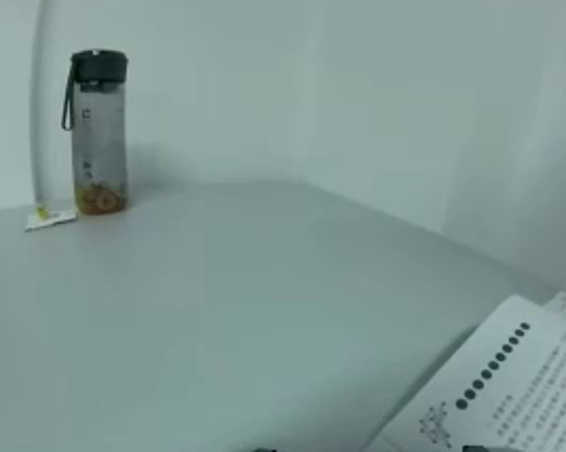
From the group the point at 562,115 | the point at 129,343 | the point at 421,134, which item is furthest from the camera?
the point at 421,134

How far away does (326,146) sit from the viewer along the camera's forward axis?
0.679 metres

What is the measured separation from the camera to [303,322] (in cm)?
20.3

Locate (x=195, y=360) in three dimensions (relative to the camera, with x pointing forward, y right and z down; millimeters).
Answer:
(166, -50, 70)

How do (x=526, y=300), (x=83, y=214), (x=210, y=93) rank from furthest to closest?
(x=210, y=93) → (x=83, y=214) → (x=526, y=300)

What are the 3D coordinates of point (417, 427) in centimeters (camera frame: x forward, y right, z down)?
(10.3, 5.1, 8.1)

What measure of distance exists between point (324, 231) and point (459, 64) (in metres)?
0.325

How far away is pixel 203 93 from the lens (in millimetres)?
594

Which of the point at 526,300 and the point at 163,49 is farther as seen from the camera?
the point at 163,49

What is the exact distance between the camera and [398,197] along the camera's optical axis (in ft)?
1.711

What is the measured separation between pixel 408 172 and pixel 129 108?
0.467 meters

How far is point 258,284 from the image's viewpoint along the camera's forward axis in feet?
0.831

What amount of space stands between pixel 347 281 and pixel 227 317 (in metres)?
0.109

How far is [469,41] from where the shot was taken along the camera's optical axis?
0.405 m

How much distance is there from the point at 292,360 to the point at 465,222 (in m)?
0.384

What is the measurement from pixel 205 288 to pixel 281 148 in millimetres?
514

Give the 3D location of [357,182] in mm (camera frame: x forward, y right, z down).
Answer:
(604, 138, -85)

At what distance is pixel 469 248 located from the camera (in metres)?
0.394

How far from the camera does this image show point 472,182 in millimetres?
420

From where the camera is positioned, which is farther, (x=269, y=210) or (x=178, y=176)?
(x=178, y=176)

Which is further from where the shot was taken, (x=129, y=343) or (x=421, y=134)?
(x=421, y=134)

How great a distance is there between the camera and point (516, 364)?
0.351 ft

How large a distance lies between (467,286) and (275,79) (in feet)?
1.825
